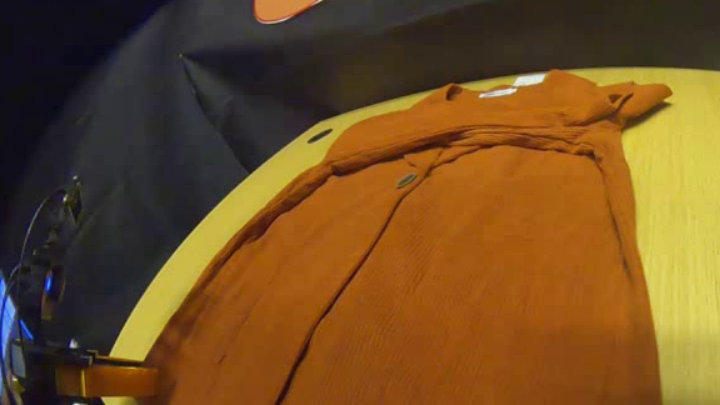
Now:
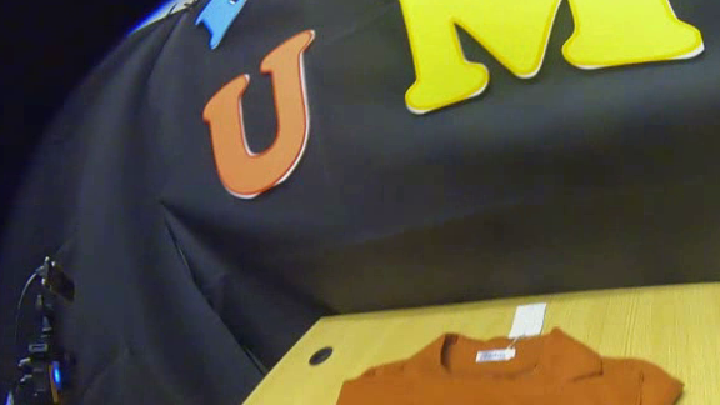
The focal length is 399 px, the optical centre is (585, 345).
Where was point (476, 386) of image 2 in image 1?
[478, 107]
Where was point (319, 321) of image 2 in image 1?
[317, 123]
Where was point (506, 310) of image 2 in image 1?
[506, 79]
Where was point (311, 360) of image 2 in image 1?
[309, 141]
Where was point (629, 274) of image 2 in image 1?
[623, 54]
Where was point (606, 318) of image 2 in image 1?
[600, 80]
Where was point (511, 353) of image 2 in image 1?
[512, 91]
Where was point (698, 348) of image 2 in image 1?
[682, 93]
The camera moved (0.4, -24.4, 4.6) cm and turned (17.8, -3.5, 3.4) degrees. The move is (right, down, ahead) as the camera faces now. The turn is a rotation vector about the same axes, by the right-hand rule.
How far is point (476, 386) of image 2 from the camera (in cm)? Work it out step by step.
Match in image 1: (478, 107)
Lens distortion: too large to triangulate
Depth by eye ~ 44.8 cm
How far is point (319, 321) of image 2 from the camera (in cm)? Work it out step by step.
Match in image 1: (317, 123)
Lens distortion: too large to triangulate
Depth by eye ~ 72.2 cm
